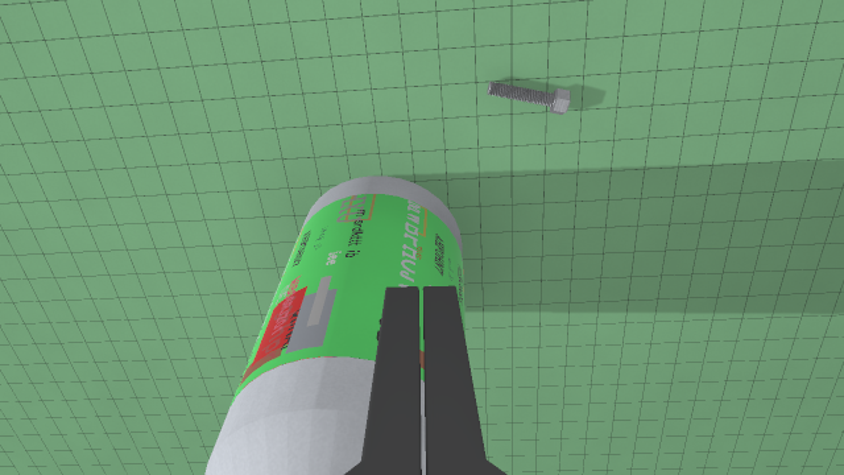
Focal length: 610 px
The left-right offset of the bottle near 335,329 with respect to the end effector is 2.2 cm to the left.
To center on the bolt near 533,96, the arm must translate right.
The spot at pixel 272,213 is located 13.8 cm from the end effector's fingertips.
The TCP must translate sideways to align with the spot at pixel 230,166, by 7.3 cm to the left.
In the left-right direction, the spot at pixel 474,293 is displaced from the claw by 2.4 cm to the right.
Along the camera's viewing axis, the bolt near 533,96 is 21.2 cm out.
The fingertips would draw even with the bottle near 335,329 after a forward move of 2.5 cm.
